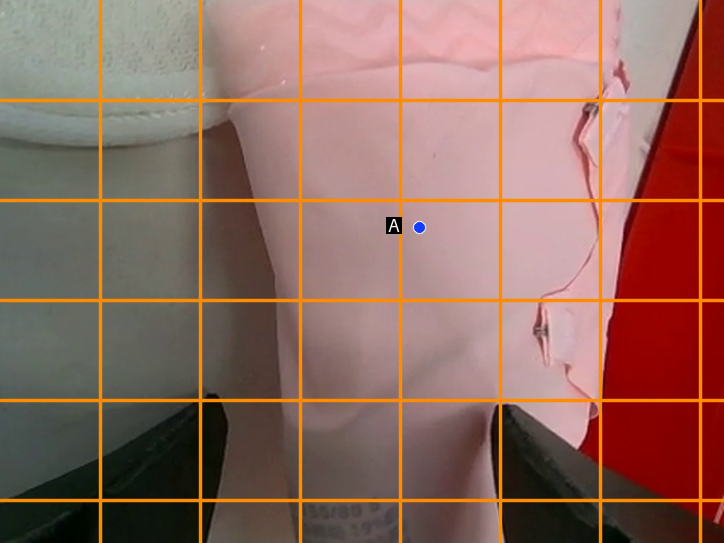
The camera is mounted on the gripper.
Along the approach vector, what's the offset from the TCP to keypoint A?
1.3 centimetres
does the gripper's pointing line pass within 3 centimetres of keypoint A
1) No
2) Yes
1)
